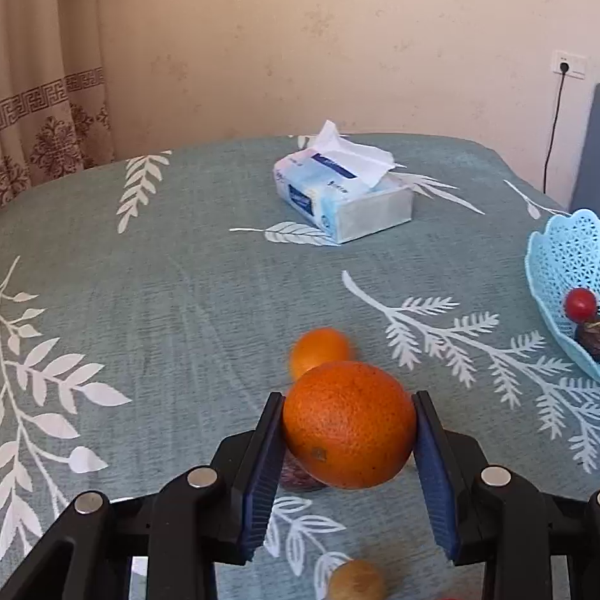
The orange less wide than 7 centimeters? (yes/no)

yes

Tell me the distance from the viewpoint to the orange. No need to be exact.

10 centimeters

